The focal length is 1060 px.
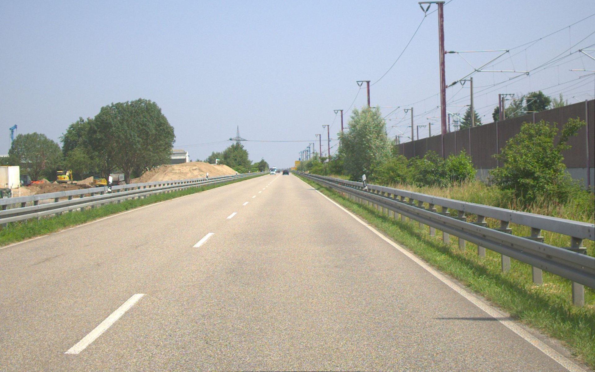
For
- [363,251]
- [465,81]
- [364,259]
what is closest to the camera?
[364,259]

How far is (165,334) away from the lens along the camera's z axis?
9.81 meters

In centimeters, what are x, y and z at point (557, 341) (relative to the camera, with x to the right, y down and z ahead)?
(232, 141, 943)

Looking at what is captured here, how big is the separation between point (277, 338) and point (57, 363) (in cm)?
214

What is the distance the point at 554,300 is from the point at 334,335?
3.62m

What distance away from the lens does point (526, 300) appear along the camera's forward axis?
1149cm

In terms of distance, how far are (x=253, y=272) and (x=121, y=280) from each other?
2.13 metres

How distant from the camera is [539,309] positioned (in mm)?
10664

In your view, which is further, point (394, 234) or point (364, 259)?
point (394, 234)

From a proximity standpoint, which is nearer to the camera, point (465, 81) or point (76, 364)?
point (76, 364)

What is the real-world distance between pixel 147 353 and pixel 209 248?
36.9 feet

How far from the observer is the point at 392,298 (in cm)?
1260

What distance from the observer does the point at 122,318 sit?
10812mm

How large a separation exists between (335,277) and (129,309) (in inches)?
171

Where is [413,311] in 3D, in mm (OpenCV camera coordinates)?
(1275, 1386, 11499)

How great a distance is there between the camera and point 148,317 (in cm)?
1093

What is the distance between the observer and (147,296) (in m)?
12.6

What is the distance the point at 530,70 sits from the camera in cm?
6742

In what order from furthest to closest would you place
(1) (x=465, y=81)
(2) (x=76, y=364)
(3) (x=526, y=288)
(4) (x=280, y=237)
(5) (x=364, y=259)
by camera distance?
(1) (x=465, y=81) > (4) (x=280, y=237) > (5) (x=364, y=259) > (3) (x=526, y=288) > (2) (x=76, y=364)

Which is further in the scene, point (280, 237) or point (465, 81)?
point (465, 81)

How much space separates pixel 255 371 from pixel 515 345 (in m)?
2.54

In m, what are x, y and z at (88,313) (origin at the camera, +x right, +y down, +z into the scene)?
(-2.19, 1.38, 11.22)

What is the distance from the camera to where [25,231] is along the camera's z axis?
914 inches
